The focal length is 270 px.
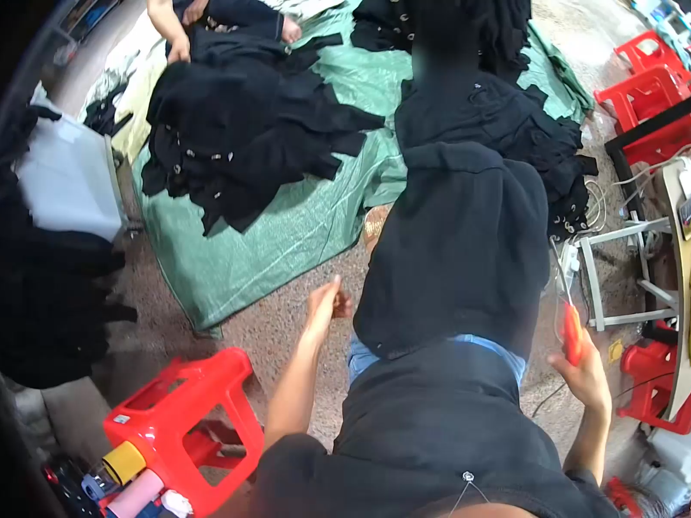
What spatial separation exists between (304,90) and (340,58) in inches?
11.87

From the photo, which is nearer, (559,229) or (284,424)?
(284,424)

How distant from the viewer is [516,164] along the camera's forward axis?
0.36 meters

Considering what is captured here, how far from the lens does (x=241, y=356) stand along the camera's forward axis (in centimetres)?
79.4

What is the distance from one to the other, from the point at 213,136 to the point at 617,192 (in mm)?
1446

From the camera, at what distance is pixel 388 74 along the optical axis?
76.5 centimetres

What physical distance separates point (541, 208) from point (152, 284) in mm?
1238

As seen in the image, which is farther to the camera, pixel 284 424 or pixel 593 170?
pixel 593 170

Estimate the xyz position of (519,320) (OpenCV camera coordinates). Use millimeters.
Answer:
(299, 109, 381)

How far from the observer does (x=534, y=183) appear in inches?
13.84

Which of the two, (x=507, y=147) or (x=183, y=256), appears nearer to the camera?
(x=507, y=147)

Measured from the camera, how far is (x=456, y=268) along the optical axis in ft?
1.19

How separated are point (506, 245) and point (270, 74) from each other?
0.64m

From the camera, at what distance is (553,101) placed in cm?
67.0

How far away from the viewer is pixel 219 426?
80.3 centimetres

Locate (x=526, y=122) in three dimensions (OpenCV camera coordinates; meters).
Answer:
(0.575, -0.462, 0.637)

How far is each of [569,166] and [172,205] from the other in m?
1.41

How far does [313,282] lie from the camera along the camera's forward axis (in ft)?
2.65

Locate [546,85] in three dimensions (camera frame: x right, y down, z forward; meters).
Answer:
(0.780, -0.730, 0.671)

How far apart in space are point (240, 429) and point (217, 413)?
0.882ft

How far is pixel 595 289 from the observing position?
1.983 ft
